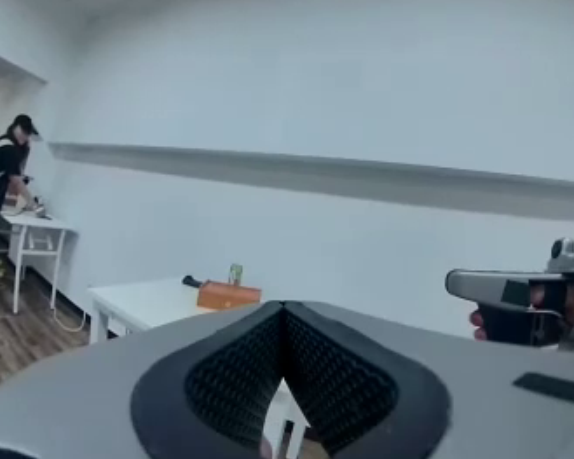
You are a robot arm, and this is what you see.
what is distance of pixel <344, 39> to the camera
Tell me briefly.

115 centimetres from the camera.

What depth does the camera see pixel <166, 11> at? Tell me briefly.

Somewhere near 161 centimetres.

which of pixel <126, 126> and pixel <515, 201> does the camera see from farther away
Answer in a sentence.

Pixel <126, 126> is the more distant one.

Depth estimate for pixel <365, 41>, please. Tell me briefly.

Depth: 112 centimetres.

